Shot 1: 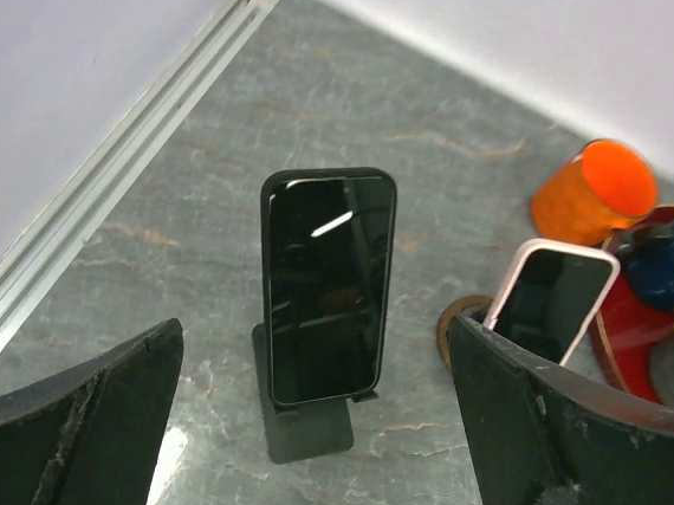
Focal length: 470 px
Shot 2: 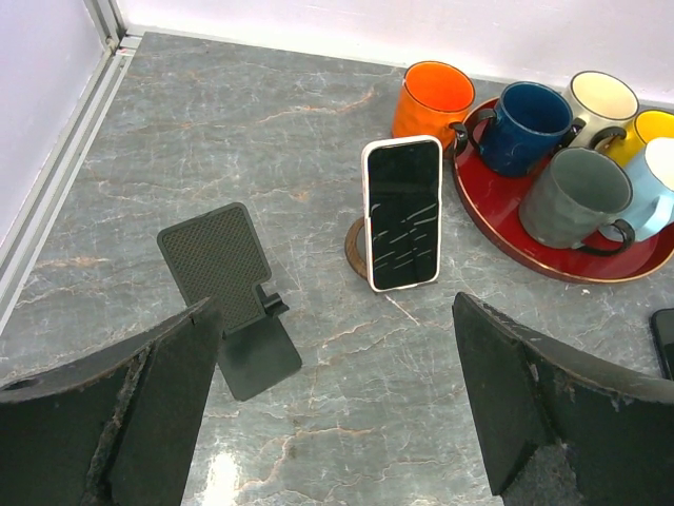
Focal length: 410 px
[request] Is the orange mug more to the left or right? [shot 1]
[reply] right
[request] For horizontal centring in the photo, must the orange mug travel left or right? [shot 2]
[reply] left
